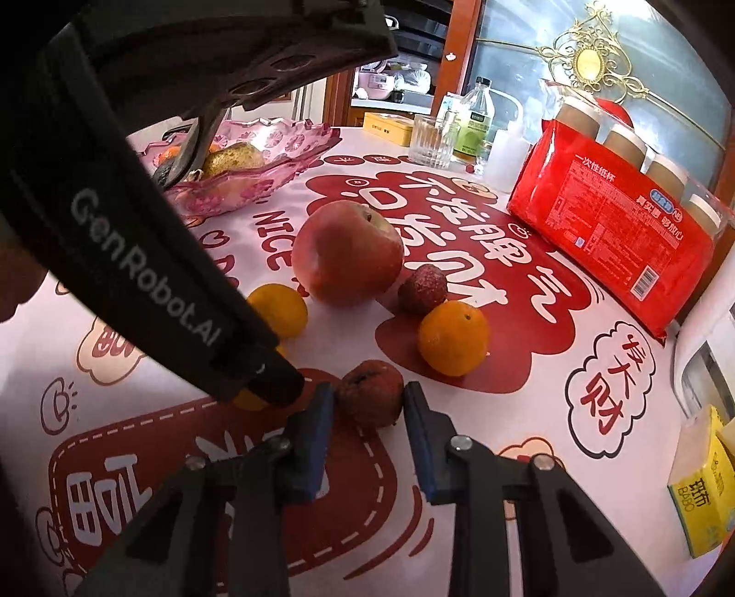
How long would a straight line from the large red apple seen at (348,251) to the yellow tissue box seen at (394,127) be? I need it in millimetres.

Around 525 millimeters, point to point.

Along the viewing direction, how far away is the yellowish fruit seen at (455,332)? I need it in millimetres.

Roughly 137 millimeters.

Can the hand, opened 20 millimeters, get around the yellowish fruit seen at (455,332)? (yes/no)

no

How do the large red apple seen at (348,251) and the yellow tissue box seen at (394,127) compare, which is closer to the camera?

The large red apple is in front.

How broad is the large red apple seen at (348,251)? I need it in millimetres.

It's about 62 millimeters across.

